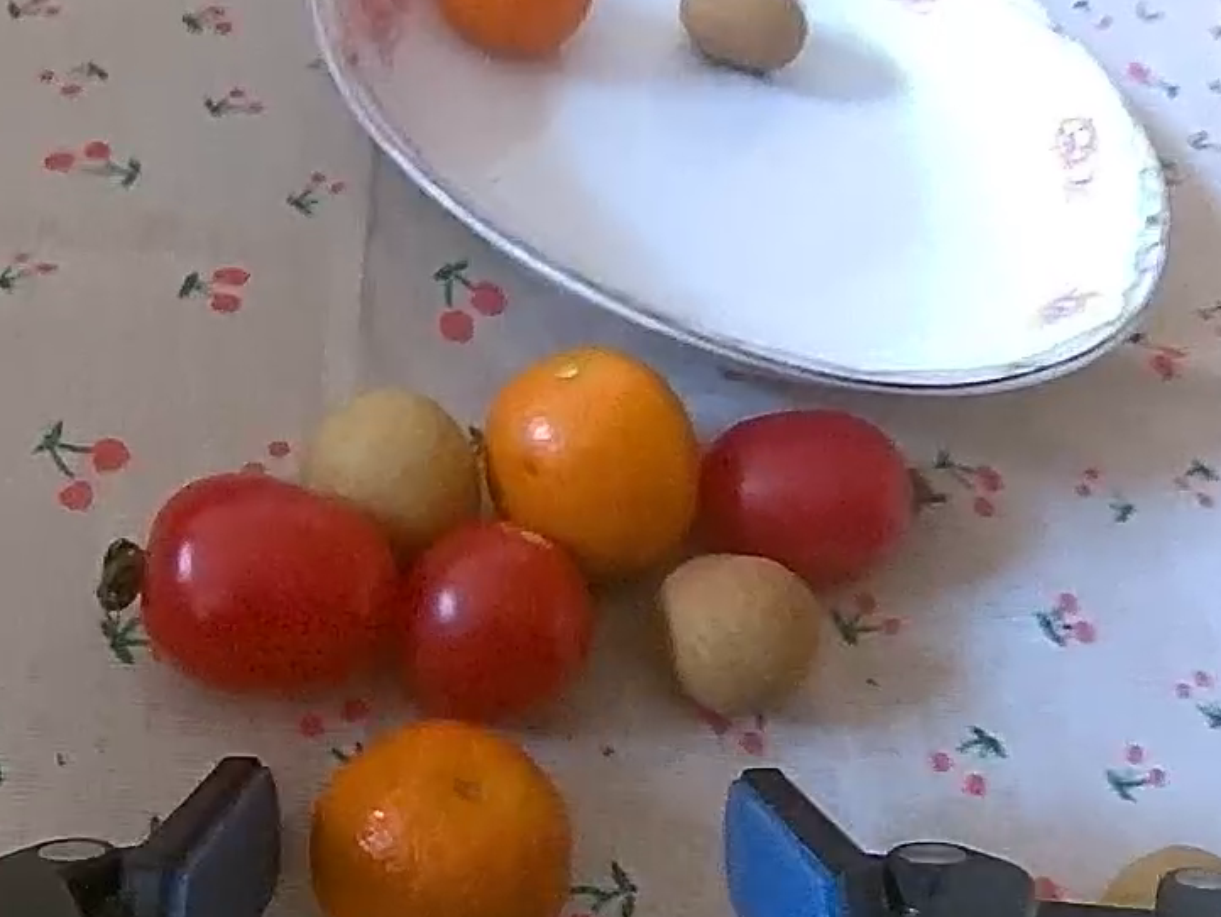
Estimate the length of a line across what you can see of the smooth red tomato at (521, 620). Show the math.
Actual size ≈ 2.7 cm
Endpoints: (403, 620), (592, 620)
Size in the image = 592 - 403 = 189 px
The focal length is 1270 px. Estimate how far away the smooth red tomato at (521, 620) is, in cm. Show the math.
Distance = focal length * actual size / size in the image = 1270 * 2.7 / 189 = 18.1 cm
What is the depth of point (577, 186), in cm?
24.7
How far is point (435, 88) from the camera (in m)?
0.247
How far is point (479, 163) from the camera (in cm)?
24.1
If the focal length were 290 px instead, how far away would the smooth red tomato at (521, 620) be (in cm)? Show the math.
Distance = focal length * actual size / size in the image = 290 * 2.7 / 189 = 4.1 cm
